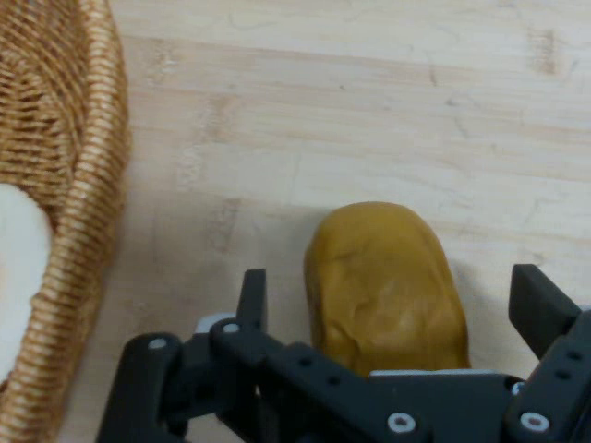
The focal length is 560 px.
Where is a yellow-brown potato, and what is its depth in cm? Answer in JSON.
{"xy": [386, 311], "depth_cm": 16.7}
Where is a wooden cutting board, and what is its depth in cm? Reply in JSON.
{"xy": [280, 113], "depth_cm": 24.7}
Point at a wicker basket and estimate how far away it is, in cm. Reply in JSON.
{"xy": [65, 140], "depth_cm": 24.2}
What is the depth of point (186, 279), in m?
0.23
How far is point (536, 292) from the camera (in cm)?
16.2
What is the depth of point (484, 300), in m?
0.22
